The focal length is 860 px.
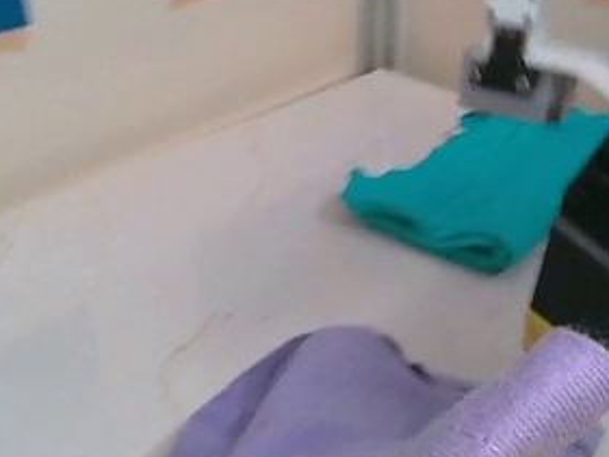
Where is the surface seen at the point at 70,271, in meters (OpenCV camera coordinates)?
(-0.157, 0.030, 0.609)

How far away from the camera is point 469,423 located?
8.2cm

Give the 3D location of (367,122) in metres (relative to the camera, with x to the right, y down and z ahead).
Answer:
(0.061, -0.101, 0.815)

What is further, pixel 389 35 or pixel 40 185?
pixel 389 35

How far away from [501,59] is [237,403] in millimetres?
227

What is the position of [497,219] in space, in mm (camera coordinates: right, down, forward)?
(135, -6, 583)

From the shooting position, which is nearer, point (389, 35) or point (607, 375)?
point (607, 375)

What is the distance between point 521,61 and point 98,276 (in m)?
0.381

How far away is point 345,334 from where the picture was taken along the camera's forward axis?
0.468 m

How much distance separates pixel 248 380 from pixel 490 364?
0.150m

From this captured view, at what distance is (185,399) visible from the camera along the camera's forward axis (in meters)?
0.493

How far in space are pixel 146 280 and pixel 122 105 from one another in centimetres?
21.3

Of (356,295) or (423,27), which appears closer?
(356,295)

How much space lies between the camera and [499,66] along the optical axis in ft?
1.007

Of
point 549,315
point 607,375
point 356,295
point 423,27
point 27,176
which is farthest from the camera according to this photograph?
point 423,27

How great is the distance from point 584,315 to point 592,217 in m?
0.034

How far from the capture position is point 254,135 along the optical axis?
79.5 centimetres

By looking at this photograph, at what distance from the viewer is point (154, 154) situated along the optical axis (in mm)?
764

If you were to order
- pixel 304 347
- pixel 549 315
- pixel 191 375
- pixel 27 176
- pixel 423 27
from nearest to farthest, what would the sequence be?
pixel 549 315
pixel 304 347
pixel 191 375
pixel 27 176
pixel 423 27

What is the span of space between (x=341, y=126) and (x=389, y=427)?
1.410 ft

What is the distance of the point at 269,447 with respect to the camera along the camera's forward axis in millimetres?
404

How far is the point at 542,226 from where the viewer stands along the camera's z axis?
591 millimetres

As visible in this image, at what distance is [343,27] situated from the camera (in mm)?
928
